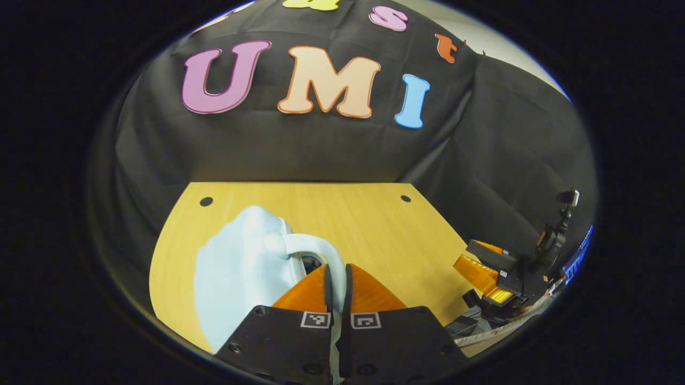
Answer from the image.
farther object (the surface at 436,92 | the surface at 358,78) ... The surface at 436,92.
the table at 374,224 camera distance ... 23 in.
the surface at 446,82 range from camera ... 22 in.
range to the surface at 278,83 ... 15 in.
depth reading for the surface at 367,204 ... 26 in.
the table at 374,224 to the surface at 358,78 dist ... 23 in.
